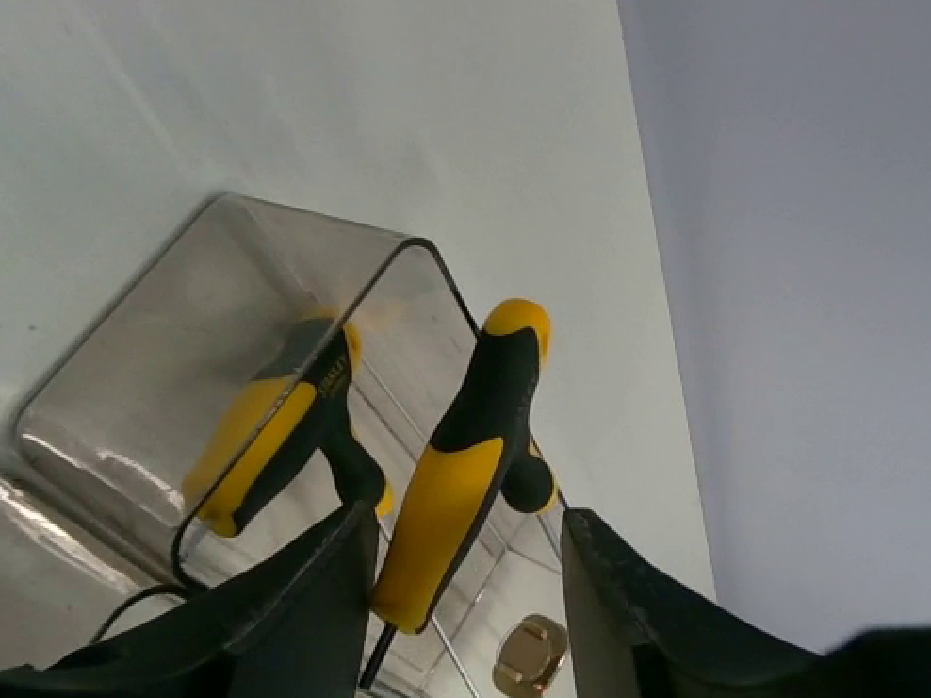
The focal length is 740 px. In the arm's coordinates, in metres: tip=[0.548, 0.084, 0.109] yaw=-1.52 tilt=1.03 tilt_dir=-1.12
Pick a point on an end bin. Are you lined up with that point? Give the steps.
End bin: pixel (149, 349)
Where the gripper would land, going straight down: (314, 454)
Offset right in the image ≈ -0.013 m
Offset up in the image ≈ 0.023 m
Image right, in the arm's axes = (cos(yaw), sin(yaw)) = (cos(-1.52), sin(-1.52)) = (0.051, -0.999)
Image up, in the arm's axes = (-sin(yaw), cos(yaw)) = (0.999, 0.051)
Move = offset right × image right + offset up × image up = -0.013 × (0.051, -0.999) + 0.023 × (0.999, 0.051) = (0.022, 0.014) m
Goal = tip + move = (0.548, 0.084) + (0.022, 0.014) = (0.570, 0.098) m
Length of the move = √(0.022² + 0.014²) = 0.026 m
Lined up (within 0.02 m)? 0.026 ≥ 0.02, so no
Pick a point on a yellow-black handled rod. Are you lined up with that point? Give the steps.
Yellow-black handled rod: pixel (458, 463)
Where the gripper would land, going straight down: (314, 454)
Offset right in the image ≈ 0.000 m
Offset up in the image ≈ 0.013 m
Image right, in the arm's axes = (cos(yaw), sin(yaw)) = (cos(-1.52), sin(-1.52)) = (0.051, -0.999)
Image up, in the arm's axes = (-sin(yaw), cos(yaw)) = (0.999, 0.051)
Move = offset right × image right + offset up × image up = 0.000 × (0.051, -0.999) + 0.013 × (0.999, 0.051) = (0.013, 0.001) m
Goal = tip + move = (0.548, 0.084) + (0.013, 0.001) = (0.561, 0.085) m
Length of the move = √(0.013² + 0.001²) = 0.013 m
Lined up (within 0.02 m)? 0.013 < 0.02, so yes
